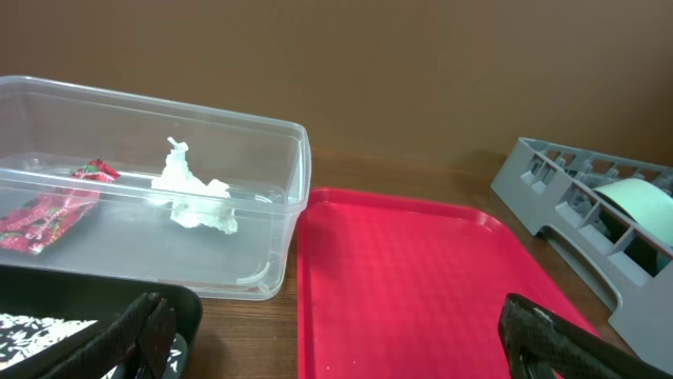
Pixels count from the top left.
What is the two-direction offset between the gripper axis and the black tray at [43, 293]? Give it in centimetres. Left by 20.8cm; down by 9.9cm.
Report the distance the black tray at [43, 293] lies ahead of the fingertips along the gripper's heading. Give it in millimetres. 112mm.
